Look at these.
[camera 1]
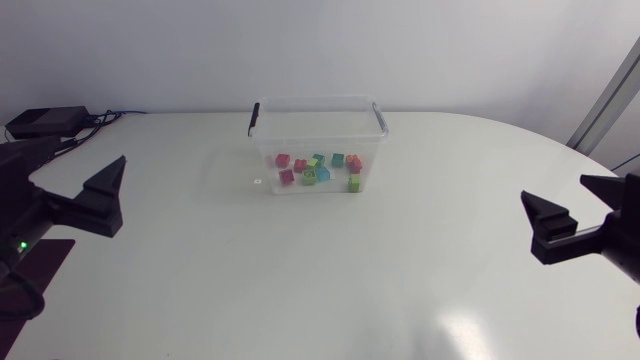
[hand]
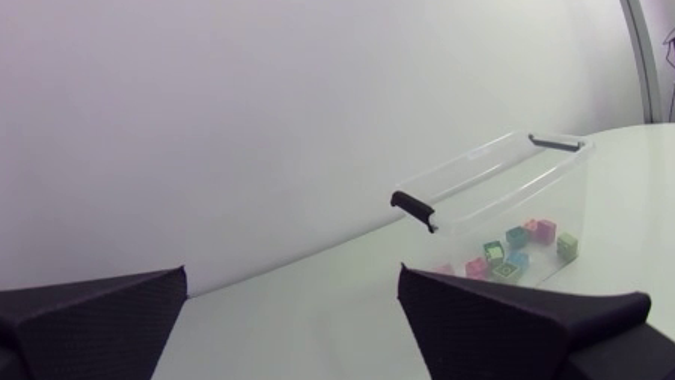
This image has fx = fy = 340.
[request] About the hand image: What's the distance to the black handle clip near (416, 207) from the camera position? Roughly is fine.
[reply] 397 mm
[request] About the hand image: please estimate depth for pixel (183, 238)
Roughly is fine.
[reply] 725 mm
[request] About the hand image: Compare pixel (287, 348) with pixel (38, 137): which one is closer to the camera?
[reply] Pixel (287, 348)
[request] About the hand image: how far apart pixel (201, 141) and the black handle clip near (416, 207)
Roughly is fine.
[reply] 496 mm
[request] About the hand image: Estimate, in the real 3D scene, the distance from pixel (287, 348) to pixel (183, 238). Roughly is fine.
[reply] 390 mm
